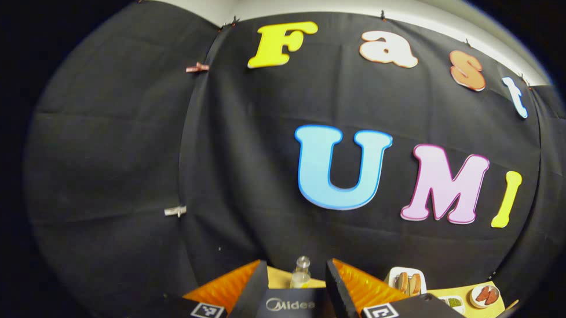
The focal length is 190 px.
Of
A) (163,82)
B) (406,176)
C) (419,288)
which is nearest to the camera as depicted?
(419,288)

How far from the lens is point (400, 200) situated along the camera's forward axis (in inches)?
20.66

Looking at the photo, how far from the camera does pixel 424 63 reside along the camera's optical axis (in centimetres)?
49.1

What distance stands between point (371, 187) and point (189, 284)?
3.241 feet

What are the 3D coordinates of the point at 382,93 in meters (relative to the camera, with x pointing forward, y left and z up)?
(0.561, -0.341, 0.278)

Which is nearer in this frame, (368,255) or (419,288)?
(419,288)

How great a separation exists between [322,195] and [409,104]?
1.612ft

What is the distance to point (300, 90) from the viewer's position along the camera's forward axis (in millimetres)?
664

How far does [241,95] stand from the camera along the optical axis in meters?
0.75

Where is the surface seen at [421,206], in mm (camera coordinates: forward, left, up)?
(493, -471, -171)

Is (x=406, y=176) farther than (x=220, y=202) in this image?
No

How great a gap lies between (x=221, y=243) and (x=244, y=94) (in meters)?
0.75

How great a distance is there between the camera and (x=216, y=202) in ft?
2.47

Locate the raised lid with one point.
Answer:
(289, 304)

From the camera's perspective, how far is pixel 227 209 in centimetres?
73.6

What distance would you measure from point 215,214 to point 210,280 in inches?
16.26

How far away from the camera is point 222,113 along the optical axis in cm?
75.9

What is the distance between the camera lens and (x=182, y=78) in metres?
0.71
